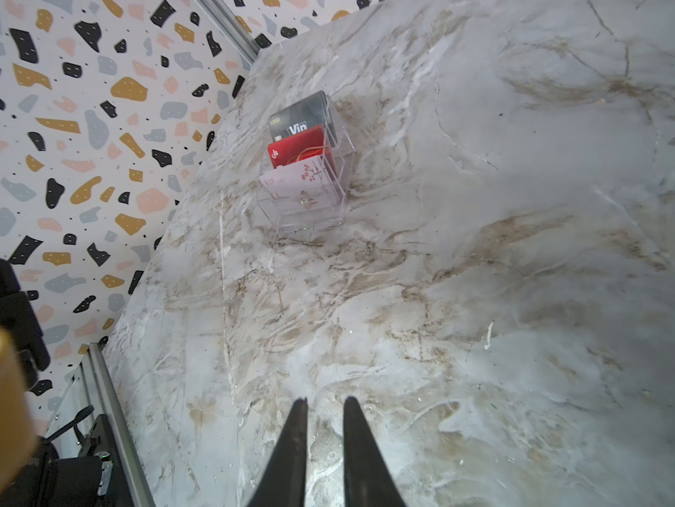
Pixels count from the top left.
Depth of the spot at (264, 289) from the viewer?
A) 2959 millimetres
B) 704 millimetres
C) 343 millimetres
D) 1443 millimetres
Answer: C
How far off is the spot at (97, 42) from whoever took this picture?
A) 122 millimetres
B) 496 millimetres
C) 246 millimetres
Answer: B
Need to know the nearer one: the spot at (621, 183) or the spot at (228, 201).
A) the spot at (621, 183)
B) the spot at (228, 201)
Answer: A
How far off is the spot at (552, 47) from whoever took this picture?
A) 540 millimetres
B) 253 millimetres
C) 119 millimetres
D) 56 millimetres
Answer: B
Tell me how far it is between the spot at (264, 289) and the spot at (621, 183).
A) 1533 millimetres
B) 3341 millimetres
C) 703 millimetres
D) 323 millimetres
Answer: D
